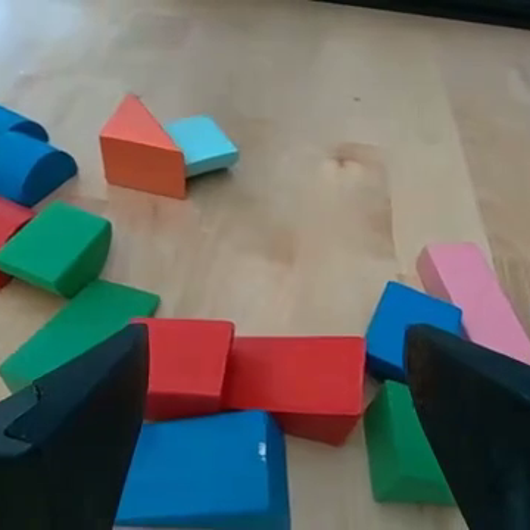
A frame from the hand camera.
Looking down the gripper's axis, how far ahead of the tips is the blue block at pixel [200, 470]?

Approx. 13 millimeters.

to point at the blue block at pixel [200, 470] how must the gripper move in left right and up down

Jog 18 millimeters to the left and 46 millimeters down.

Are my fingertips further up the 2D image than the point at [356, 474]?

Yes.

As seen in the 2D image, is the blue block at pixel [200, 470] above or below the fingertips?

In the 2D image, the blue block at pixel [200, 470] is below the fingertips.

